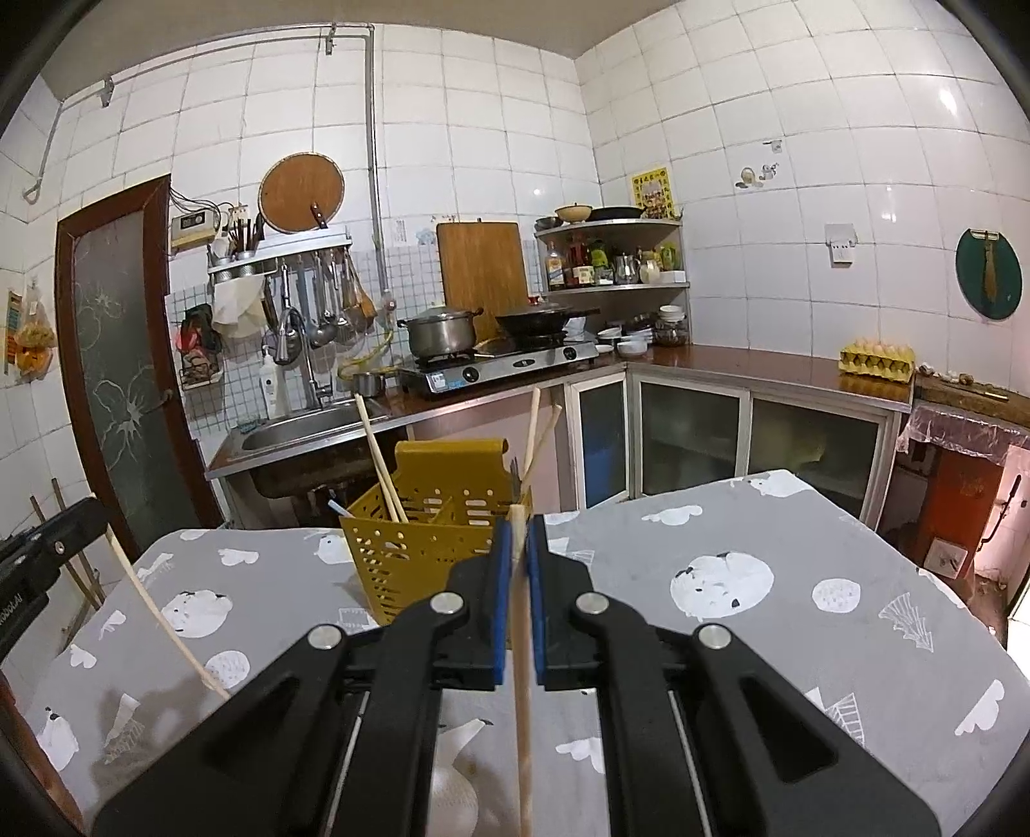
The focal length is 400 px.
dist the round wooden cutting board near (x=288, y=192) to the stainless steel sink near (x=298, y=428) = 974 millimetres
